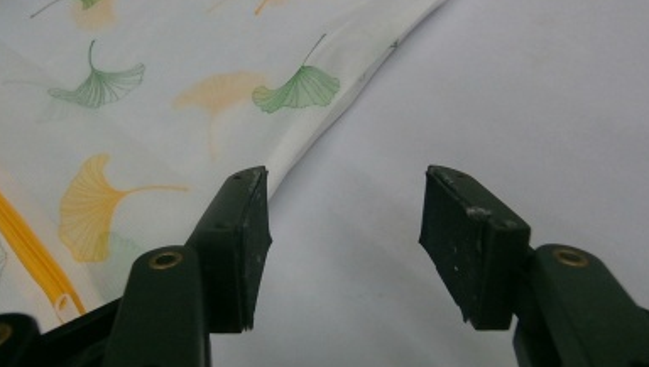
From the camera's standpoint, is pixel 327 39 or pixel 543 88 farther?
pixel 327 39

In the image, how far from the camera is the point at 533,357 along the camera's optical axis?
6.4 cm

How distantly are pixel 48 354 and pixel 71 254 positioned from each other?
128 millimetres

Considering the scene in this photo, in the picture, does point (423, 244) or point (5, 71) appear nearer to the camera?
point (423, 244)

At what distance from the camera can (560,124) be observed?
0.162m

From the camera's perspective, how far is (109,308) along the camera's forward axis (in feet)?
0.222

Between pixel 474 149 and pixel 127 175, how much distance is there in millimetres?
166

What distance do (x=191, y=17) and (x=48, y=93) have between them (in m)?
0.099

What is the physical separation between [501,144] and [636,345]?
12.4cm

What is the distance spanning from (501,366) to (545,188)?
0.236ft

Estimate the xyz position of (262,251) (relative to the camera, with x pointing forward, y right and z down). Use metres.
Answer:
(0.097, -0.016, 0.018)

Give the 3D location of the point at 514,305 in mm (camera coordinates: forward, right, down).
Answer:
(73, 38, 24)

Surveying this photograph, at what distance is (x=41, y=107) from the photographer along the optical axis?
214 mm

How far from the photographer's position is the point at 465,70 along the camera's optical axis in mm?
185

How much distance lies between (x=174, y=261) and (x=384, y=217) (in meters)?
0.100

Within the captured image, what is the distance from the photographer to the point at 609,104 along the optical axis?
0.533 ft

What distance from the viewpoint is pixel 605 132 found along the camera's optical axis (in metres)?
0.156

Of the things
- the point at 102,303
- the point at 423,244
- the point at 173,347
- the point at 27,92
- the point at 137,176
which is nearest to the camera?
the point at 173,347

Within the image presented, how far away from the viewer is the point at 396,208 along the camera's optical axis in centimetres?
15.5

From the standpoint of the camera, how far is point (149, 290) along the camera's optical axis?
0.062 m

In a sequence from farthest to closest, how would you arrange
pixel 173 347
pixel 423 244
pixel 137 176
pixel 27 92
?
pixel 27 92 > pixel 137 176 > pixel 423 244 > pixel 173 347

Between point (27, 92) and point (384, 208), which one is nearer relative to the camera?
point (384, 208)

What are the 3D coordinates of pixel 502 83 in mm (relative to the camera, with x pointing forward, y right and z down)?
(178, 87, -49)
